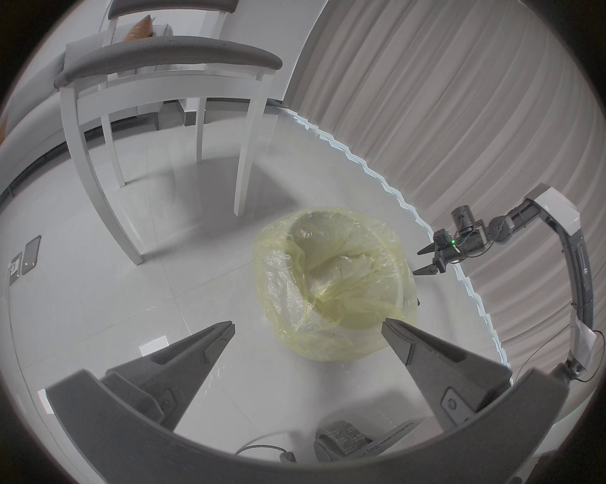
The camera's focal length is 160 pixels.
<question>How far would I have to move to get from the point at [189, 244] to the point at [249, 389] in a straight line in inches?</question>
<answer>~15.3 inches.</answer>
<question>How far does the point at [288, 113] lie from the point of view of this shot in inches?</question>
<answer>~63.0 inches.</answer>
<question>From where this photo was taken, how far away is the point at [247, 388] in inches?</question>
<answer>~10.4 inches.</answer>
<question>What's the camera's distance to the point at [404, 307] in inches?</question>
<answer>~9.3 inches.</answer>
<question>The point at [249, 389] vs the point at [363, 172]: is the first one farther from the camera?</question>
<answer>No.</answer>
